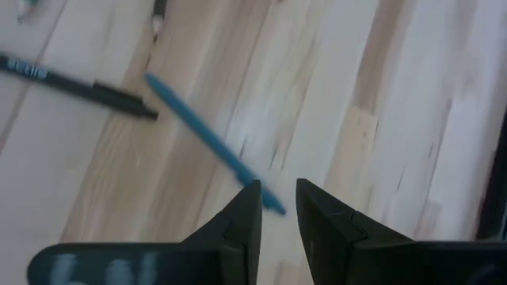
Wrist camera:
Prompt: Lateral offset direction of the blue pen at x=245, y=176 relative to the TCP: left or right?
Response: The blue pen at x=245, y=176? left.

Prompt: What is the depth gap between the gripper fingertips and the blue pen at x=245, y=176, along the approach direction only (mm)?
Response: 78 mm.

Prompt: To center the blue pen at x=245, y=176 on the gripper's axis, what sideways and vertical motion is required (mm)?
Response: To center the blue pen at x=245, y=176 on the tool axis, the gripper moves 17 mm to the left and 37 mm down.

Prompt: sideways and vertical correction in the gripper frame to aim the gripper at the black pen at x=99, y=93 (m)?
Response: Move 0.107 m to the left and 0.029 m up.

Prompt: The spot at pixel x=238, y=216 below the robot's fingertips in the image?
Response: Yes.

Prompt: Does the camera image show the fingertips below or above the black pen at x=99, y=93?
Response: In the camera image, the fingertips are below the black pen at x=99, y=93.

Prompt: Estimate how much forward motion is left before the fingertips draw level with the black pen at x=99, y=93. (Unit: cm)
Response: The black pen at x=99, y=93: 6.2 cm.

